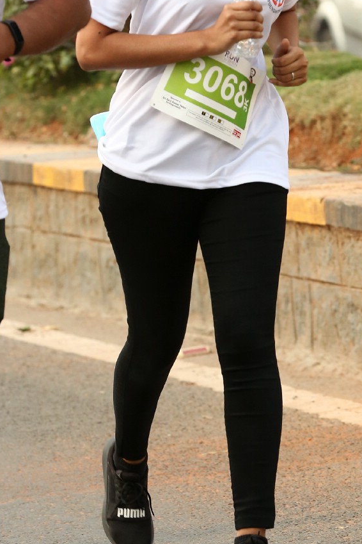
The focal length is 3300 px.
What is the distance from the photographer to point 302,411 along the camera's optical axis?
12232mm

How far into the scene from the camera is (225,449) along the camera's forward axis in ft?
36.9

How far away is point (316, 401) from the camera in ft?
41.0

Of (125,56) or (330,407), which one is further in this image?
(330,407)

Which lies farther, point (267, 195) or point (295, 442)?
point (295, 442)

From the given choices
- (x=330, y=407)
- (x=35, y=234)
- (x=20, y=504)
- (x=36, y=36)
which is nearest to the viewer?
(x=36, y=36)

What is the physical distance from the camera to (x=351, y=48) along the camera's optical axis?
3829cm

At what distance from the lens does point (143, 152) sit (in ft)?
26.8

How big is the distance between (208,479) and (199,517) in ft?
2.87

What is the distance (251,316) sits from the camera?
25.9 feet

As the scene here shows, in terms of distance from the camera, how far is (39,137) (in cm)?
2114

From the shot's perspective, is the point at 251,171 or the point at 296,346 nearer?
the point at 251,171

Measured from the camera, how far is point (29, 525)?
380 inches

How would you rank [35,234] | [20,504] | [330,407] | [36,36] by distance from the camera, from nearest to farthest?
1. [36,36]
2. [20,504]
3. [330,407]
4. [35,234]

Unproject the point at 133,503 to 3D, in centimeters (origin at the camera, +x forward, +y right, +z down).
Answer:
(861, -12, 60)

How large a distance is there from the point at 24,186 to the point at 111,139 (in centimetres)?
961

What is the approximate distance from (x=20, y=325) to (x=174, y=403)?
3858 millimetres

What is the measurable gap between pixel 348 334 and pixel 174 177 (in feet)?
17.3

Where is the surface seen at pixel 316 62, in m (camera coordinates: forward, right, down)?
(19.30, 0.79, -1.22)

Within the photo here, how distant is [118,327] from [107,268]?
1.52 feet

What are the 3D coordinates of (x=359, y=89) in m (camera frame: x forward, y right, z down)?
(16.23, 0.88, -0.90)

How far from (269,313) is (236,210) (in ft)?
0.86

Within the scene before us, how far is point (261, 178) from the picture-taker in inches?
316
